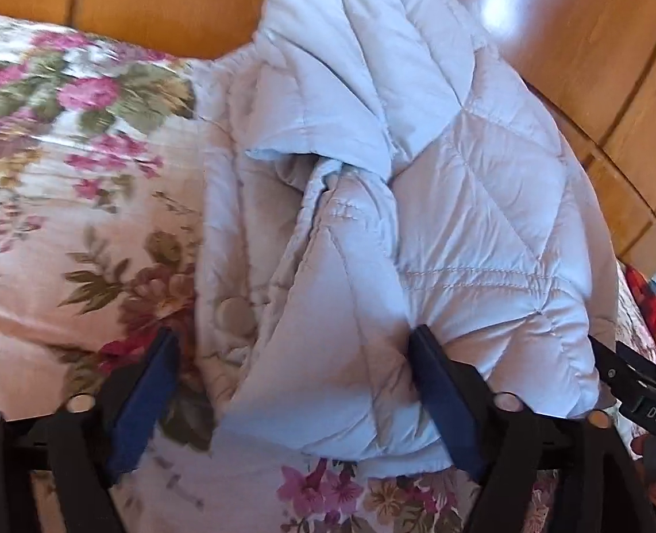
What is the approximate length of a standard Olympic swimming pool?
A standard Olympic swimming pool is 50 metres long.
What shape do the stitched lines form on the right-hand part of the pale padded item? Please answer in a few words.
Large diamond shapes
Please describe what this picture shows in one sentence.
A pale, quilted padded garment lies folded on a floral-patterned fabric, with dark gripper fingers visible at the lower edge and glossy brown panelling behind.
Could you work out the distance between the pale quilted padded garment near (x=410, y=180) and pixel (x=51, y=184)? (Unit: m) Answer in a sentence.
It's about 0.179 m.
distance camera the pale quilted padded garment near (x=410, y=180)
(Unit: m) Answer in a sentence.
The camera is 0.130 m from the pale quilted padded garment near (x=410, y=180).
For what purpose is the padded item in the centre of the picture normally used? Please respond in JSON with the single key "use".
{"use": "keeping the wearer warm"}
